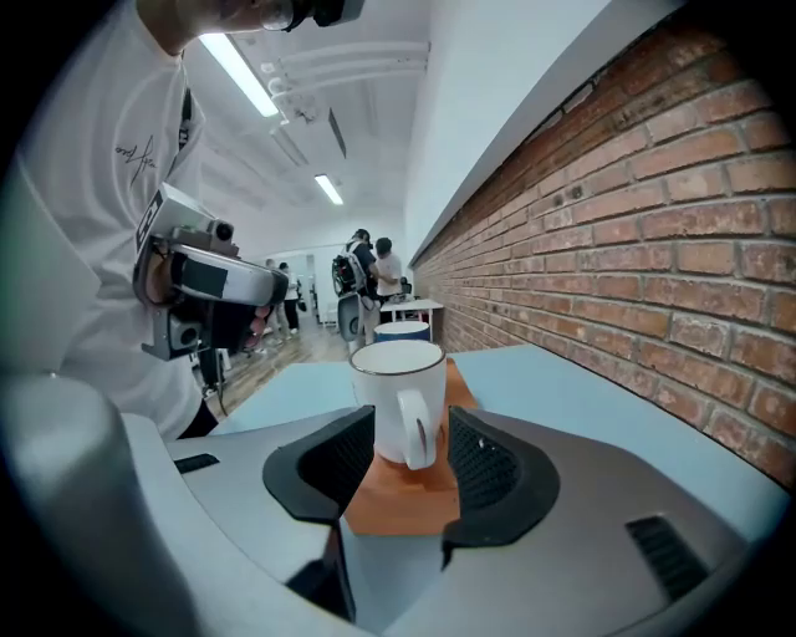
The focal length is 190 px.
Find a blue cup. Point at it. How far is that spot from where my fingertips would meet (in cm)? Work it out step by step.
Where the fingertips would meet: at (395, 405), depth ~ 10.7 cm
Blue cup: at (402, 330), depth ~ 23.5 cm
Ahead = object depth - fingertip depth = 23.5 - 10.7 = 12.8 cm
Right of the fingertips ~ 0.1 cm
Down from the fingertips ~ -3.6 cm
Straight-line distance = sqrt(ahead**2 + right**2 + down**2) = sqrt(12.8**2 + 0.1**2 + (-3.6)**2) = 13.3 cm
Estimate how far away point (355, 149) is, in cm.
219.1
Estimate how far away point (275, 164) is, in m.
2.091
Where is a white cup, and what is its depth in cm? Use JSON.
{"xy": [399, 377], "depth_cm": 11.7}
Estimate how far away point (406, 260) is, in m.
4.172
